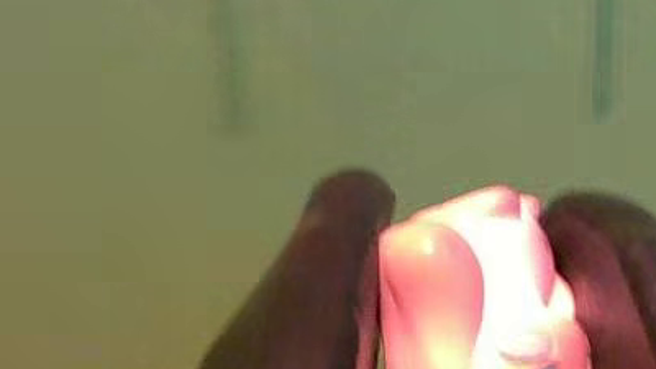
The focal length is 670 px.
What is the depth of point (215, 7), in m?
0.161
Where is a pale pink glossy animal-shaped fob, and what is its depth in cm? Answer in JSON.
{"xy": [487, 364], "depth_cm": 7.1}
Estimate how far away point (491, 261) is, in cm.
7.8
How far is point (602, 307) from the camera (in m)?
0.072
